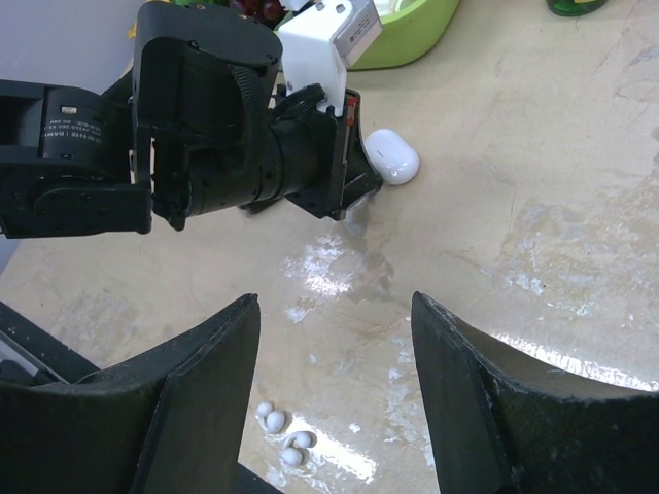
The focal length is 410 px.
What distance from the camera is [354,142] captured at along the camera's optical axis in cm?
33.1

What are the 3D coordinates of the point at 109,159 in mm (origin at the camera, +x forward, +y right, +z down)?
(215, -122, -50)

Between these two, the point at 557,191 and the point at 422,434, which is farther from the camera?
the point at 557,191

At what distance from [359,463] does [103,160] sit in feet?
0.906

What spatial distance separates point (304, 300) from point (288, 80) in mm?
195

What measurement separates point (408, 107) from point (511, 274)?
21.1cm

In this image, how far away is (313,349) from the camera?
1.206ft

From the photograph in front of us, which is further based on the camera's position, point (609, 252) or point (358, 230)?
point (358, 230)

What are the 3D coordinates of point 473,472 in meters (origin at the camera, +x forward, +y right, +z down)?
(0.080, 0.027, 0.044)

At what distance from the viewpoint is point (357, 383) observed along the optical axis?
0.340m

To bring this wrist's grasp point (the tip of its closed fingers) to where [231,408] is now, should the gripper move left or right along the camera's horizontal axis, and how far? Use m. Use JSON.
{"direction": "left", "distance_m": 0.027}

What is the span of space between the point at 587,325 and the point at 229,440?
275mm

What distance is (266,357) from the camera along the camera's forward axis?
0.384 m

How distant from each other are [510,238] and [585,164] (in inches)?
3.40

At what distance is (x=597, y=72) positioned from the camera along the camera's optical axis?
35.5cm

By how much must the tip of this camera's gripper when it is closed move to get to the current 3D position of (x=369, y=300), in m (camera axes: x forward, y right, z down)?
(0.214, 0.029, 0.024)

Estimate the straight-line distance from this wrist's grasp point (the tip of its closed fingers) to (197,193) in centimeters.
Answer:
13.3

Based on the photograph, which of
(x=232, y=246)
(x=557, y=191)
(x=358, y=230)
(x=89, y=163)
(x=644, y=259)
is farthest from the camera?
(x=232, y=246)

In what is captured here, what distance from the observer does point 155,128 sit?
20.7cm

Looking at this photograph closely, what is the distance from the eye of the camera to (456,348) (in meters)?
0.092

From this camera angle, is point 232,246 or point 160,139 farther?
point 232,246

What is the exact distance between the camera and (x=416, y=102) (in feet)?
1.395

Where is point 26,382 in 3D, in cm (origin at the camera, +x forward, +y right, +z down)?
(50.2, -39.1, 16.2)

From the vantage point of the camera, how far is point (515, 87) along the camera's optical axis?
383mm

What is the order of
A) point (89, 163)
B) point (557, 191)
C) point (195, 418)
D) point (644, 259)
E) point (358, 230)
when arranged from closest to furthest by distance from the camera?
1. point (195, 418)
2. point (89, 163)
3. point (644, 259)
4. point (557, 191)
5. point (358, 230)

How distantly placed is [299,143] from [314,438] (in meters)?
0.238

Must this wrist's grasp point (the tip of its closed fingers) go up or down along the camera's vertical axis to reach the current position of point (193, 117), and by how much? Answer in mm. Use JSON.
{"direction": "up", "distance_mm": 89}
